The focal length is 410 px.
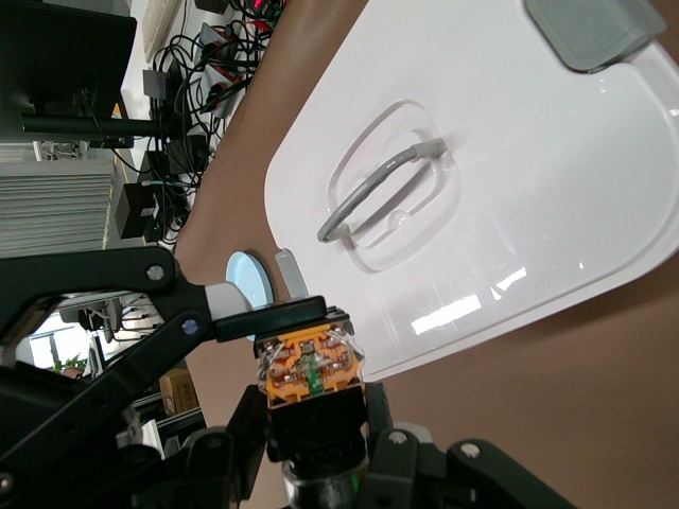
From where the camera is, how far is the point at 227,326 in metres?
0.15

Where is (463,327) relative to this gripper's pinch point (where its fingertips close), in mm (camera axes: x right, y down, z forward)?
(88, -15, 97)

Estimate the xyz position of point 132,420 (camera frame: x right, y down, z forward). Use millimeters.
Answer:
(-71, 56, 138)

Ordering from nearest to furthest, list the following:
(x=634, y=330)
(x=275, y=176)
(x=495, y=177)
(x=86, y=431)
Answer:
1. (x=86, y=431)
2. (x=495, y=177)
3. (x=634, y=330)
4. (x=275, y=176)

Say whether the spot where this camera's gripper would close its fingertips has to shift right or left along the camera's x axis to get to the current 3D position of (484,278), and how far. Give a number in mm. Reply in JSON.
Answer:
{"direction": "right", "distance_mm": 96}

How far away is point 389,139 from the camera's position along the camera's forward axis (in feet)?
0.96

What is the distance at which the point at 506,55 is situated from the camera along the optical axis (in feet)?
0.70

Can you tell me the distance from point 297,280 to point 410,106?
0.20 meters

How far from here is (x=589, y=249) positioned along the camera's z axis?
0.20 m

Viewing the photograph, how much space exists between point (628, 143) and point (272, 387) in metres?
0.18

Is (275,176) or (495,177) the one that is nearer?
(495,177)

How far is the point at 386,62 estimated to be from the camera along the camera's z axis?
27.8 centimetres

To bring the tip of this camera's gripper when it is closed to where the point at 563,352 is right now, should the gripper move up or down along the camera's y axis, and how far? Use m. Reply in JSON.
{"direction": "down", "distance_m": 0.027}

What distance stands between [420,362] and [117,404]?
0.22m

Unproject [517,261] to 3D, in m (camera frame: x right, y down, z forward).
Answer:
(0.097, 0.003, 0.227)

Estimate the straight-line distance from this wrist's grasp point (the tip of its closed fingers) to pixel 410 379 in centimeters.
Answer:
38.9

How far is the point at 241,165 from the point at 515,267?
66.9 centimetres

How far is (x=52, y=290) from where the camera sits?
0.14 metres

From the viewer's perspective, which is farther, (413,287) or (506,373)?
(506,373)

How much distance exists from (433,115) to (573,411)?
0.30 meters

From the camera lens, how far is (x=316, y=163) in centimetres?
35.6

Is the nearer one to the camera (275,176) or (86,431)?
(86,431)

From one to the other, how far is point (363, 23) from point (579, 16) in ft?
0.49

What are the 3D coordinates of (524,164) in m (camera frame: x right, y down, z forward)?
(0.096, -0.048, 0.215)

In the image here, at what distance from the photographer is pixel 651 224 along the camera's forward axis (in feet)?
0.58

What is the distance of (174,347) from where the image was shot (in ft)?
0.47

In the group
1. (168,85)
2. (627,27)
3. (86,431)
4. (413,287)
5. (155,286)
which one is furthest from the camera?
(168,85)
